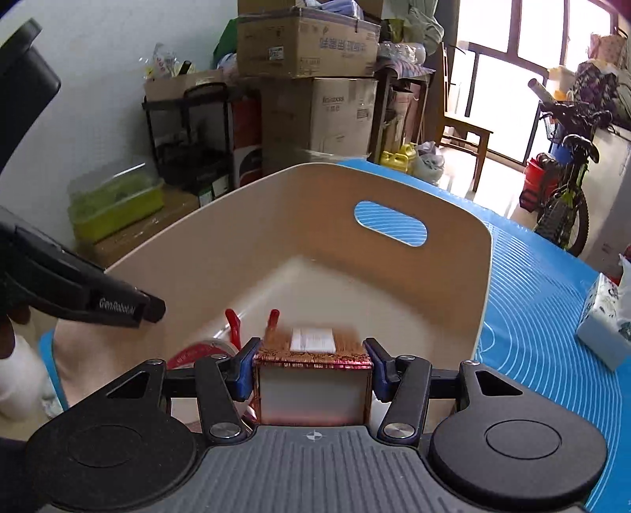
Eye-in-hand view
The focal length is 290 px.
<question>Could you estimate how far the spot at (547, 272) is from the camera?</question>
<answer>14.4 inches</answer>
<question>Along the viewing direction, how far away is the spot at (196, 39)?</question>
<answer>35.3 inches</answer>
<question>Tell me the distance between the camera and the spot at (459, 51).</question>
<answer>62.6 inches</answer>
<question>Would you say the spot at (484, 193) sits under 100 inches away from the camera?</question>
<answer>yes</answer>
<question>The spot at (459, 51) to the spot at (540, 150), how far?</question>
<answer>49.2 inches</answer>
<question>The spot at (540, 150) — depth?</question>
<answer>79.3 inches</answer>
<question>Compute the depth of the spot at (274, 219) in camera coordinates.</question>
<answer>11.4 inches</answer>
<question>depth from camera for the spot at (338, 302)</question>
<answer>12.0 inches</answer>
